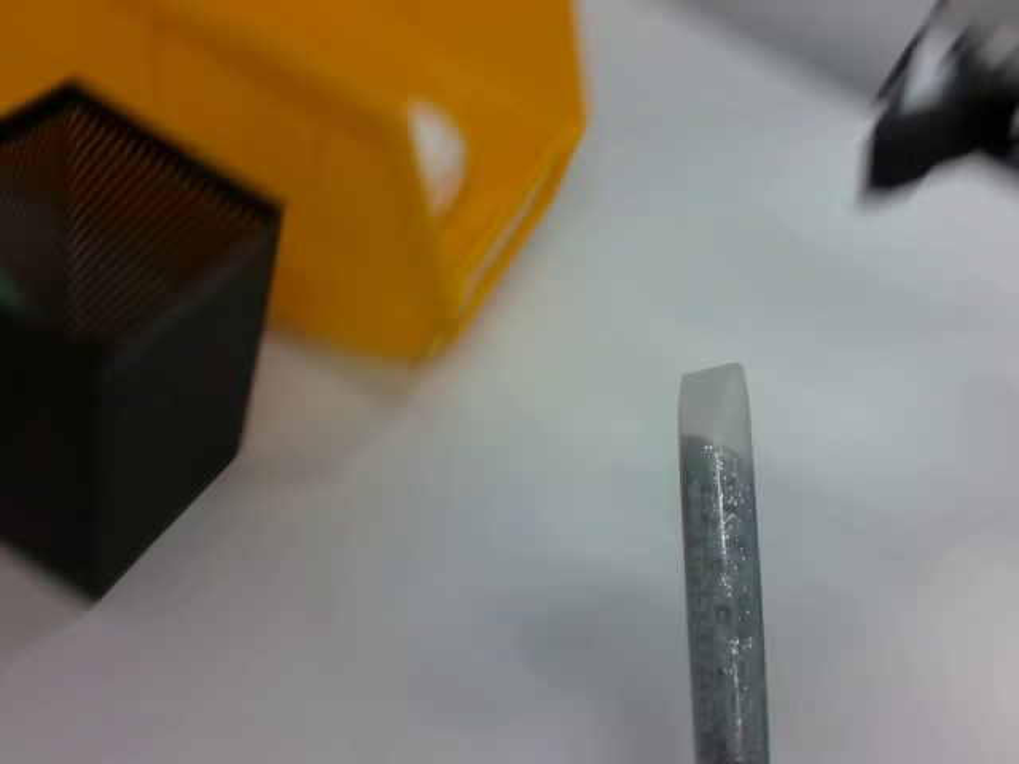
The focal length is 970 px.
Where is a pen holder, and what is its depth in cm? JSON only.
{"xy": [112, 397], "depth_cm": 22.7}
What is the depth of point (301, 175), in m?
0.325
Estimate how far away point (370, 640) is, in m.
0.308
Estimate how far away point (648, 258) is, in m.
0.475
